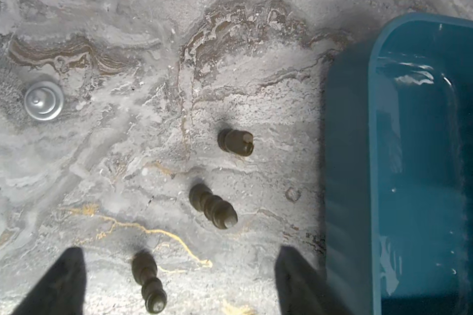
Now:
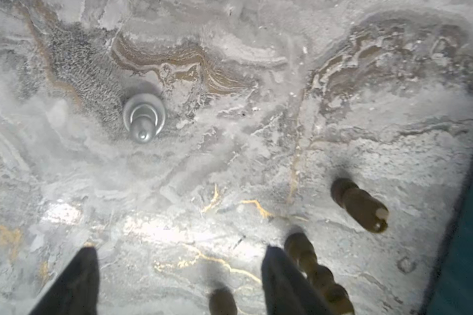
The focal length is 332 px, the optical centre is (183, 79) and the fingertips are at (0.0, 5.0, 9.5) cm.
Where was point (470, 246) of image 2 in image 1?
[332, 167]
